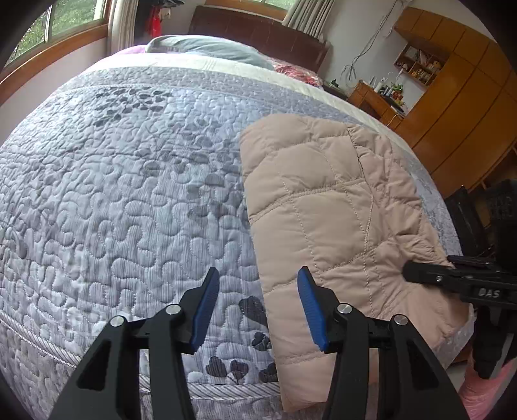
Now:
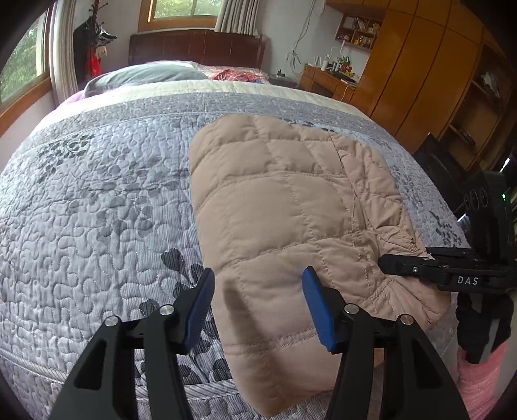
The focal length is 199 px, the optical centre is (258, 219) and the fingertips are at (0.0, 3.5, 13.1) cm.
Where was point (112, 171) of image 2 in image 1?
[201, 142]
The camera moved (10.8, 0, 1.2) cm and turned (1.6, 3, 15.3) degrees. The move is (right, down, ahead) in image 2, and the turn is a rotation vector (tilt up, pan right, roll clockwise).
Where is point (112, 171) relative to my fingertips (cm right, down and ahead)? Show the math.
Match in image 1: (201, 142)
Lens distortion: too large to triangulate
Depth ≈ 23.7 cm
Right of the camera ≈ -22.3 cm
Down from the camera ≈ -7.4 cm
Offset = (right, down, depth) - fingertips = (-22.3, -7.4, 23.7) - (0.0, 3.5, 13.1) = (-22.3, -10.9, 10.6) cm
Between the fingers? no
